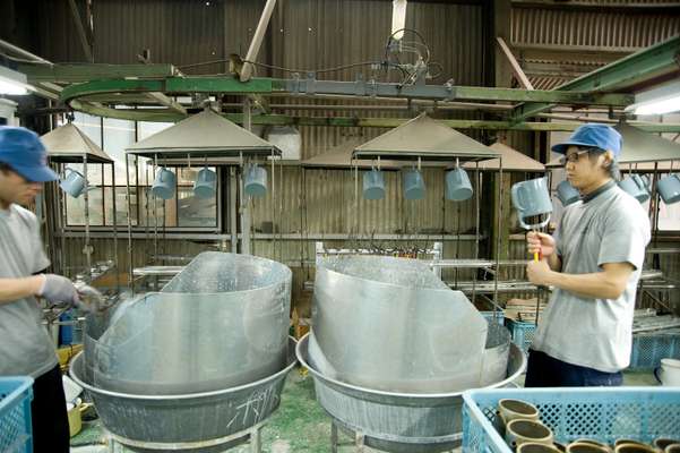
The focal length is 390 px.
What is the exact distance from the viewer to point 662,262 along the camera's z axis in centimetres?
474

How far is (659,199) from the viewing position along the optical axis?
4.00m

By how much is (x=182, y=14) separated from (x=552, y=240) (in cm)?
485

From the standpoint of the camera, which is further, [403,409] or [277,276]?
[277,276]

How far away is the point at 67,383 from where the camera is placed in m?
2.53

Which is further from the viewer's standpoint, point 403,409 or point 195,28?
point 195,28

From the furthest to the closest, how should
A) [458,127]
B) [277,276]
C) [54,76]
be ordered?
[458,127], [54,76], [277,276]

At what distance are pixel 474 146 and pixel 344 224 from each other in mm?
2546

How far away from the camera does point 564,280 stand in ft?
4.32

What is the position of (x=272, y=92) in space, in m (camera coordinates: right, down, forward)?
(-0.41, -0.80, 2.35)

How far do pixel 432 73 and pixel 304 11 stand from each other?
1730 millimetres

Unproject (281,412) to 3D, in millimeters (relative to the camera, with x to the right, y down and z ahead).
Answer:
(-406, 1285, 2707)

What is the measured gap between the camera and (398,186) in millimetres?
4781

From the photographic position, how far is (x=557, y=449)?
3.06ft

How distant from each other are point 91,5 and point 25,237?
15.1 feet

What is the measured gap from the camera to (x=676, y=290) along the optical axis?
4.75 m

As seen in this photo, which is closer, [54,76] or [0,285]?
[0,285]

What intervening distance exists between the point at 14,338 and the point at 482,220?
463cm

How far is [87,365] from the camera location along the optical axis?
128cm

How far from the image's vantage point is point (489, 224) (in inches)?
187

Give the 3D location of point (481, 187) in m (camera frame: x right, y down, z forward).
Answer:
(1.75, -0.48, 4.86)

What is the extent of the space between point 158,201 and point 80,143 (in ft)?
7.06

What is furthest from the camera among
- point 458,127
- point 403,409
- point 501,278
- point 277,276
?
point 501,278
